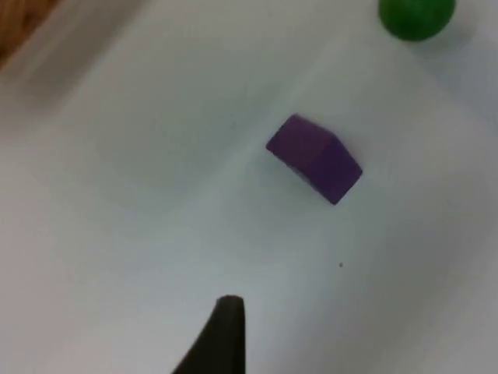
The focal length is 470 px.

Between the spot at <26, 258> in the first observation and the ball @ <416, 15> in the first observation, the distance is 277 millimetres.
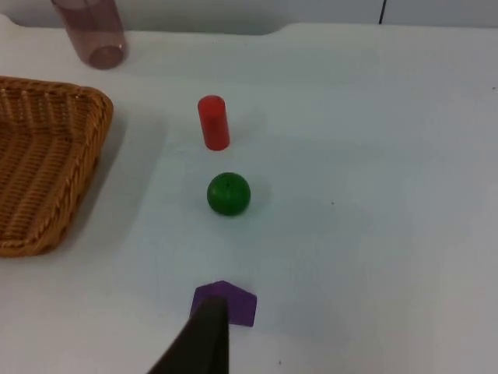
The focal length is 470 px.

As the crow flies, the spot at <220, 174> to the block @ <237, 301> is 157 millimetres.
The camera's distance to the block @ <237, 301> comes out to 418 millimetres.
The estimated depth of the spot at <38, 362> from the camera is 416 millimetres.
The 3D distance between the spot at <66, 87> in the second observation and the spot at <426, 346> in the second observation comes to 435 millimetres.
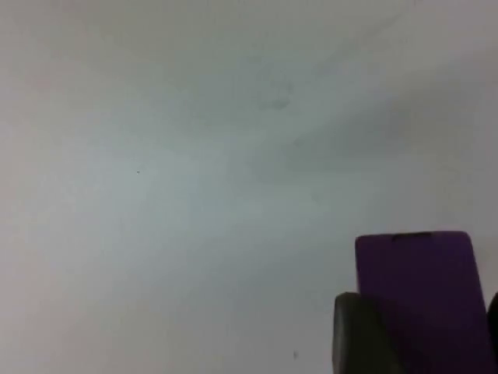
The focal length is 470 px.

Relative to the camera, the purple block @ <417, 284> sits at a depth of 112 millimetres.
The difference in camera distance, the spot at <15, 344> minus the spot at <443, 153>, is 43 millimetres.
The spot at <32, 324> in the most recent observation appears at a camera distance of 215 millimetres.
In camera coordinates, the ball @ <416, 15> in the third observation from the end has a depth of 276 millimetres.
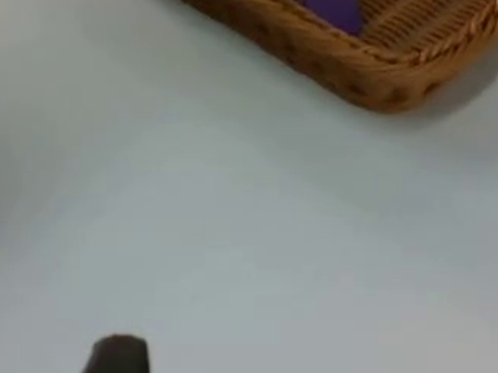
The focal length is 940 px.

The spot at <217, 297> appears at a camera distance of 456 millimetres.
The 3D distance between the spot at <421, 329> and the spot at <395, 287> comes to 24 millimetres.
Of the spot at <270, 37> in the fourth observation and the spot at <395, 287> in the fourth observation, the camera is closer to the spot at <395, 287> in the fourth observation.
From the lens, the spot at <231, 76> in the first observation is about 304 millimetres away.
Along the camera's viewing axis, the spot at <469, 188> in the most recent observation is 500 millimetres out.
